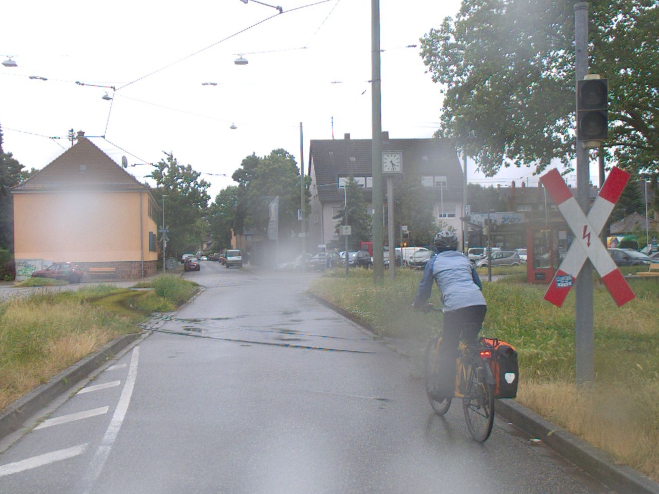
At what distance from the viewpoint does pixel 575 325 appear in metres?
13.1

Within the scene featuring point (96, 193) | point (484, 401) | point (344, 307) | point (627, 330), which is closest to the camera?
point (484, 401)

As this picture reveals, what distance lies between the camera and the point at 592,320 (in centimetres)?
1322

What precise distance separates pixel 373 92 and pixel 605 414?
18.3m

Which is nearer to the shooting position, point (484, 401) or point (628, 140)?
point (484, 401)

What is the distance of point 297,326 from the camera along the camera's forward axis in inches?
667

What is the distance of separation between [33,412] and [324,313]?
1339 centimetres

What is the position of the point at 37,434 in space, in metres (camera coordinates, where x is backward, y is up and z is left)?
(-6.32, -1.41, 2.30)

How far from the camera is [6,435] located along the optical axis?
20.8 feet

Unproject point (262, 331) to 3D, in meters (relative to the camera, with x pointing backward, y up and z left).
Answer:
(-15.45, -1.53, 1.27)

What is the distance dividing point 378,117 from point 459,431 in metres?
18.1

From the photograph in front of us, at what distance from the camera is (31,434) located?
249 inches

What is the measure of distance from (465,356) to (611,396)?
1215 mm

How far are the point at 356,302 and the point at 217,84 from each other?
672cm

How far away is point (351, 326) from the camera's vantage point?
16698 mm

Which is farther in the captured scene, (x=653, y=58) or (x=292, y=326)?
(x=653, y=58)

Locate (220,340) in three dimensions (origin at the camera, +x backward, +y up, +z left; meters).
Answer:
(-14.57, -1.60, 1.96)

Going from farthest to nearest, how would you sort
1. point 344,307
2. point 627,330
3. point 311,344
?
1. point 344,307
2. point 311,344
3. point 627,330

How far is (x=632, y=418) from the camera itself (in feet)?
20.0

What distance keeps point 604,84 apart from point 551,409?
24.4 metres

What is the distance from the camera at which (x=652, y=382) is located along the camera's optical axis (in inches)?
265

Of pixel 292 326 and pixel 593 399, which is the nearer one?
pixel 593 399

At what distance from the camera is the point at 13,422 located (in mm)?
6376
